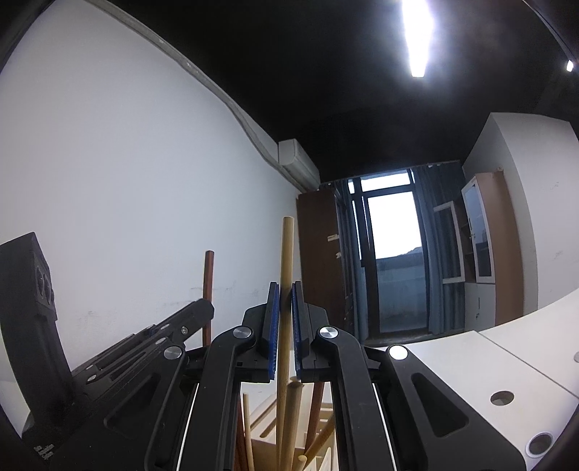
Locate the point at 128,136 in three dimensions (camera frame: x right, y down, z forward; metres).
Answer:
(-0.655, -0.408, 0.654)

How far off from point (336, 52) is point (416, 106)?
97.3 centimetres

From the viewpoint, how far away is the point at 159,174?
0.817 m

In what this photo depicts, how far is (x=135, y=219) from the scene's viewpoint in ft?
2.288

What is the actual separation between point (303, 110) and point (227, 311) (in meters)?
1.686

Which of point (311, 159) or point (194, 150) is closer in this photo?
point (194, 150)

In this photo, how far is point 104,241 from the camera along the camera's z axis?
0.558m

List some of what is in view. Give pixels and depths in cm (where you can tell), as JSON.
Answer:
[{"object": "pale stick", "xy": [286, 275], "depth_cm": 12.0}, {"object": "window", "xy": [393, 224]}]

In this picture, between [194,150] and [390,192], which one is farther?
[390,192]

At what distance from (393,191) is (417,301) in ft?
5.133

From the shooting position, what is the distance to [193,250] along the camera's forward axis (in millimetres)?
969

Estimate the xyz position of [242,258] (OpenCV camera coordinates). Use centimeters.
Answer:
(-29.0, 13.0, 133.8)

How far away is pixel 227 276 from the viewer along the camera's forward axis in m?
1.168

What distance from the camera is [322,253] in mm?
2139

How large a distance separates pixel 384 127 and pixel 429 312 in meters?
2.336

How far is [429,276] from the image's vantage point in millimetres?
2415

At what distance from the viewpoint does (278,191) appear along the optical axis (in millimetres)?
1968

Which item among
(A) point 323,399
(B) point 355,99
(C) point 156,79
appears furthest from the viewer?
(B) point 355,99
